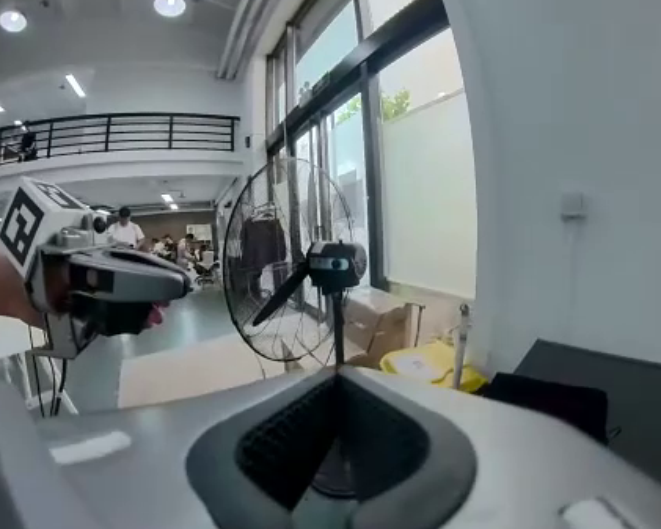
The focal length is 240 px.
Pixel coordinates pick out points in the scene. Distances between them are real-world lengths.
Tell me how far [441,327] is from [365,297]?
534 mm

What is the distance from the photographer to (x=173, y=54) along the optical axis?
3.090 meters

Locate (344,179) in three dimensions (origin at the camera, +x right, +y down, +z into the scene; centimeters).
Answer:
(13.1, -79.8, 214.4)

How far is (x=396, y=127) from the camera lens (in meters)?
1.536

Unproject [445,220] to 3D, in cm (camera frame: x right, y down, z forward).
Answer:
(69.8, -26.3, 134.1)

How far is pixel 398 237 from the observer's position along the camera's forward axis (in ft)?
5.576

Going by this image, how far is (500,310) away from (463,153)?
881 millimetres

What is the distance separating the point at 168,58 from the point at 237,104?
168.4cm

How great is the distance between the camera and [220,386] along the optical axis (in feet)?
5.499

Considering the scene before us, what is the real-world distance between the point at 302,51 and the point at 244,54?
73.50 inches

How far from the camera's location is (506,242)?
31.86 inches

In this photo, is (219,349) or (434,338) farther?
(219,349)

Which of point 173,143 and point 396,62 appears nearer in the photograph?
point 396,62

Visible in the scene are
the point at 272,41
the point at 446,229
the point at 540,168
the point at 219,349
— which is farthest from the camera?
the point at 272,41

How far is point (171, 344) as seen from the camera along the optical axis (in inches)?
91.15

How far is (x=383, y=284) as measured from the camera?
1.858m

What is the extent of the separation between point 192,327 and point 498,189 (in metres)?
3.348

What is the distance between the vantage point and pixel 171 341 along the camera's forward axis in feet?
7.834

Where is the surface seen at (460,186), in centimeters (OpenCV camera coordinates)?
(74.9, -44.6, 121.3)

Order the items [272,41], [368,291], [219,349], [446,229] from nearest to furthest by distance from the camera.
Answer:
[446,229], [368,291], [219,349], [272,41]

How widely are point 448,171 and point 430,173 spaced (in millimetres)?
126

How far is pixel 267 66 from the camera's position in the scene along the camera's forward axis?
336.5 cm

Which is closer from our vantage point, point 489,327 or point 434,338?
point 489,327
